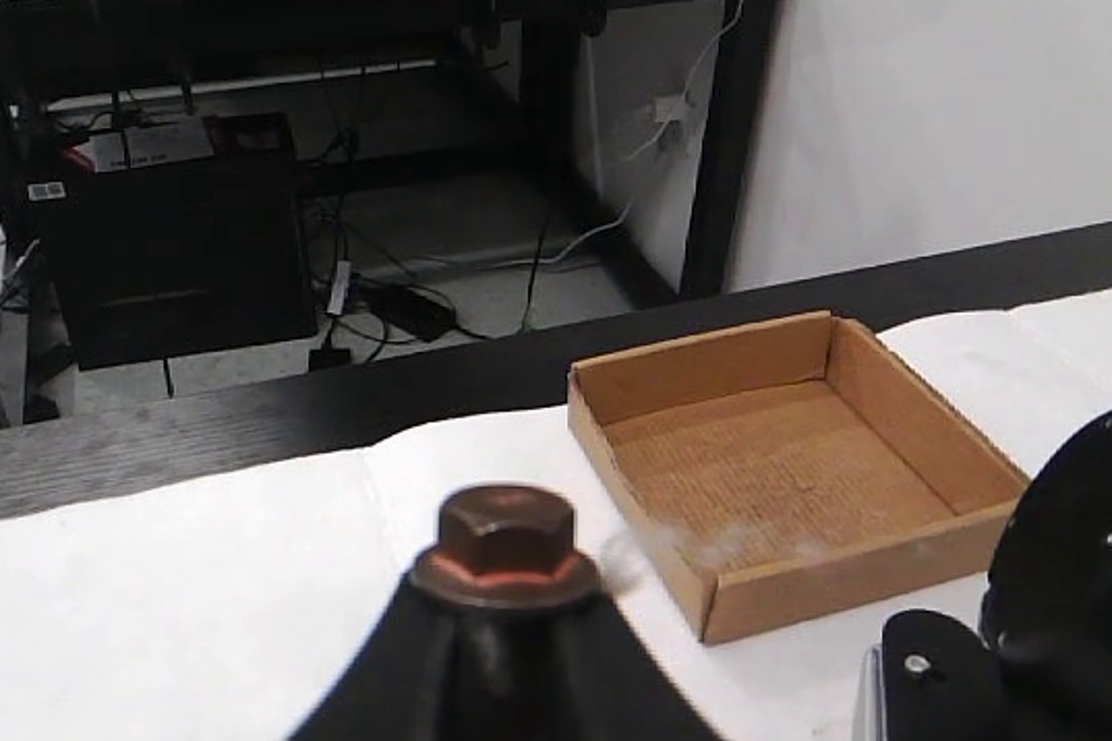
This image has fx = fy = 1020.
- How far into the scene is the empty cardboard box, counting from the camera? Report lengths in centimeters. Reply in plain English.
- The empty cardboard box sits 51.4 cm from the camera.
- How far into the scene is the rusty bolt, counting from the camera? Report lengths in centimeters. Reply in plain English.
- The rusty bolt sits 10.9 cm from the camera.
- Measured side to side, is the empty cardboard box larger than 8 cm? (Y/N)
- Y
